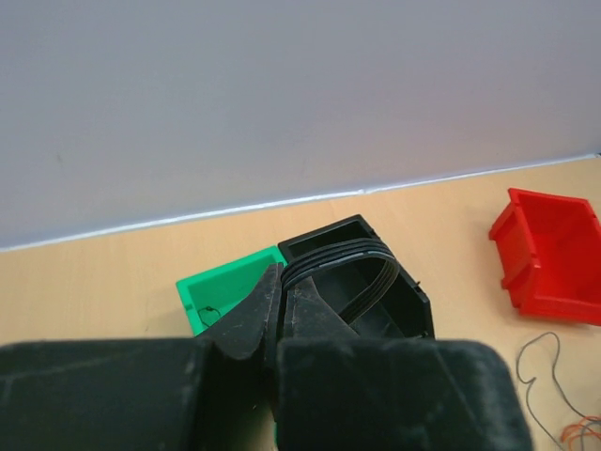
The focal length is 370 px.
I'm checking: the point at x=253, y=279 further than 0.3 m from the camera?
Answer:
yes
